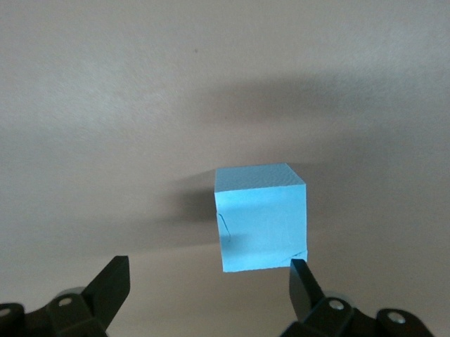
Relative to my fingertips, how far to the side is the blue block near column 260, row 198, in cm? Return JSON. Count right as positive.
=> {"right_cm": 3.1}
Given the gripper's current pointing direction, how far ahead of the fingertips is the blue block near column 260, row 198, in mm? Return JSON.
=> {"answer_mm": 9}
